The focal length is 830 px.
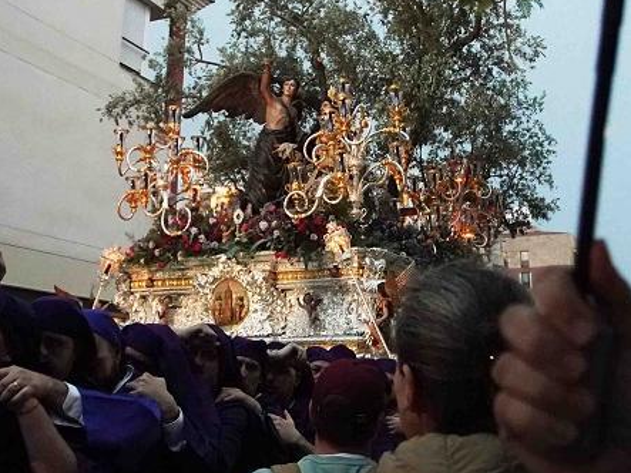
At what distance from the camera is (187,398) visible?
386cm

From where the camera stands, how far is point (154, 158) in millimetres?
12232

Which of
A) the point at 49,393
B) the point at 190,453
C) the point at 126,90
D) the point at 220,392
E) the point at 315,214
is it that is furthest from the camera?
the point at 126,90

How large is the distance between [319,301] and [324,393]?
743 centimetres

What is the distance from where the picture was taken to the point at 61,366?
10.7 feet

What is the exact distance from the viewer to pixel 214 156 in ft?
49.9

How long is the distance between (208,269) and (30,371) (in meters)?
7.91

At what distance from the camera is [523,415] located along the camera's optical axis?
1.07 metres

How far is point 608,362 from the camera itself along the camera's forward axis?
3.40 feet

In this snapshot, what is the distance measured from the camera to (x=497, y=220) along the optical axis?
13.9 meters

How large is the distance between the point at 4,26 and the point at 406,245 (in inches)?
346

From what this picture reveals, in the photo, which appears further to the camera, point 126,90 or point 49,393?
point 126,90

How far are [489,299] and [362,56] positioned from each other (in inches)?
520

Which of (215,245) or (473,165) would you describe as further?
(473,165)

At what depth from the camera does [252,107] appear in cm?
1293

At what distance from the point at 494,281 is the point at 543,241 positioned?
56.9m

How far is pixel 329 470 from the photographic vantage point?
250 centimetres

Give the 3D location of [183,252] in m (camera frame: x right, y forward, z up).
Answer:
(-1.76, 11.16, -0.19)

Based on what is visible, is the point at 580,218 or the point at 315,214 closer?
the point at 580,218

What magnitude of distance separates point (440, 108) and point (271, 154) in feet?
13.2

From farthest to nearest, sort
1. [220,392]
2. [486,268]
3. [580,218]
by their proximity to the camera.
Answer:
1. [220,392]
2. [486,268]
3. [580,218]

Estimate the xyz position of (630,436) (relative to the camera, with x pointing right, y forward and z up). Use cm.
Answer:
(41, 112, -26)

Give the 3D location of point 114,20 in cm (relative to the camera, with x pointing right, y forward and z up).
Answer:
(-425, 1727, 458)
